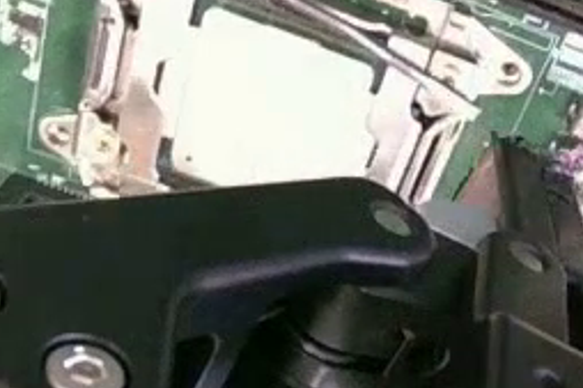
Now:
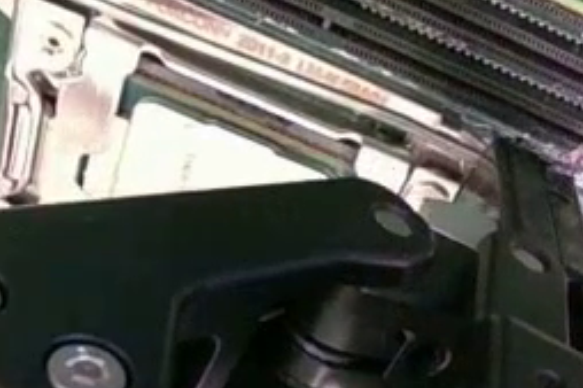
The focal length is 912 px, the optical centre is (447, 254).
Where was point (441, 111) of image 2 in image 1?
[454, 3]
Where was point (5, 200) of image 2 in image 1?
[94, 112]
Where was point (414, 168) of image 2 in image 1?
[434, 52]
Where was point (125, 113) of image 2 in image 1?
[195, 22]
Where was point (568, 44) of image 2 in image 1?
out of view
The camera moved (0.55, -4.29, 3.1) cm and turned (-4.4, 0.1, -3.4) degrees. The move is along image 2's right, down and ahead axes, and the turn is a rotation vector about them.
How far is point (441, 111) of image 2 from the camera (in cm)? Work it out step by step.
In image 1: (454, 3)
Lens distortion: small
With the camera's turn undone = (454, 3) rotated by (4.4, -0.1, 3.4) degrees = (470, -73)
Disparity in y = -73 - 111 = -184 px
Pixels from centre = -73 - 254 = -327 px
Depth = (focal length * move down - pixels from centre * move ahead) / disparity = (912 * (-4.29) - (-327) * 3.1) / (-184) = (-3912.48 - (-1013.7)) / (-184) = -2898.78 / (-184) = 15.8 cm
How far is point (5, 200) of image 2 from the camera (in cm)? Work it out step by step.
In image 1: (94, 112)
Lens distortion: small
With the camera's turn undone = (94, 112) rotated by (4.4, -0.1, 3.4) degrees = (98, 18)
Disparity in y = 18 - 200 = -182 px
Pixels from centre = 18 - 254 = -236 px
Depth = (focal length * move down - pixels from centre * move ahead) / disparity = (912 * (-4.29) - (-236) * 3.1) / (-182) = (-3912.48 - (-731.6)) / (-182) = -3180.88 / (-182) = 17.5 cm
